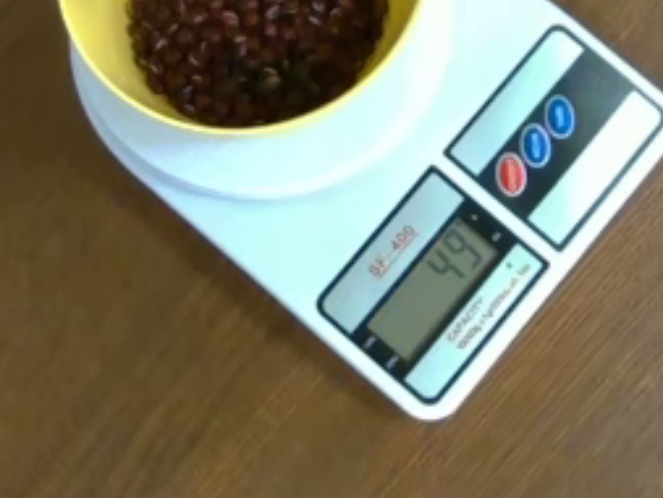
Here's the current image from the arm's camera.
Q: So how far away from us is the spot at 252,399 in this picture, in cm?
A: It's about 32.4 cm away.
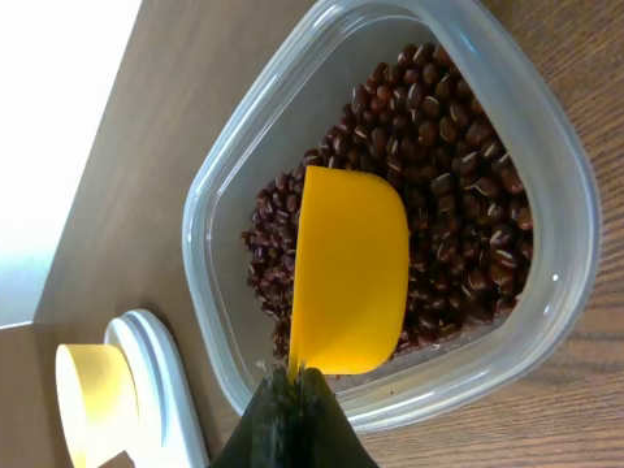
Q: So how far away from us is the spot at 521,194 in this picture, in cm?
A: It's about 11.7 cm away.
